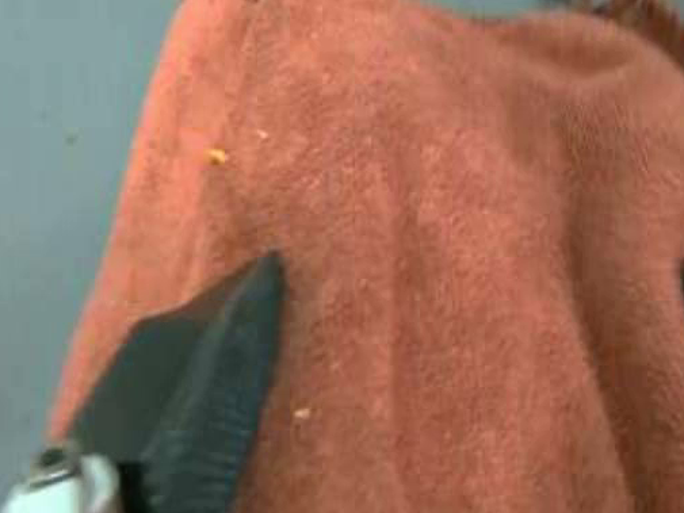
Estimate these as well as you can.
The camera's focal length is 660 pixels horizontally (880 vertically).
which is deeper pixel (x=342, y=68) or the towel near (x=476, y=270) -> pixel (x=342, y=68)
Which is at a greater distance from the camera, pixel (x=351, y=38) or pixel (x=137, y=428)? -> pixel (x=351, y=38)
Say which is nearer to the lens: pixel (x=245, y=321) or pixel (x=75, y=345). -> pixel (x=245, y=321)
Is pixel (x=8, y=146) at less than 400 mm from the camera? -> Yes
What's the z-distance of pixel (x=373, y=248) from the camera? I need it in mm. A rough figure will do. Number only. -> 124
